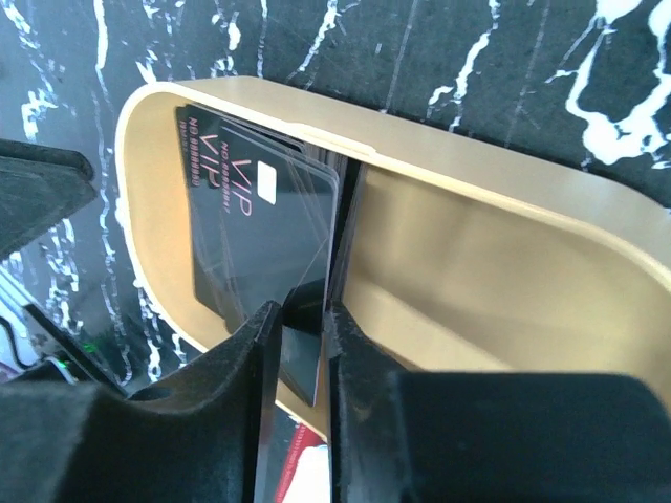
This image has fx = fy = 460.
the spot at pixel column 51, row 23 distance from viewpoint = 9.5 in
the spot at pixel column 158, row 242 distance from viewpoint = 7.4 in
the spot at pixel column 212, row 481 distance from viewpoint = 2.8 in
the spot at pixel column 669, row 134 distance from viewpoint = 4.2 in
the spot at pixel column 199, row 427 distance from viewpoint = 2.5 in
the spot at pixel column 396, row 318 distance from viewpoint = 6.8 in
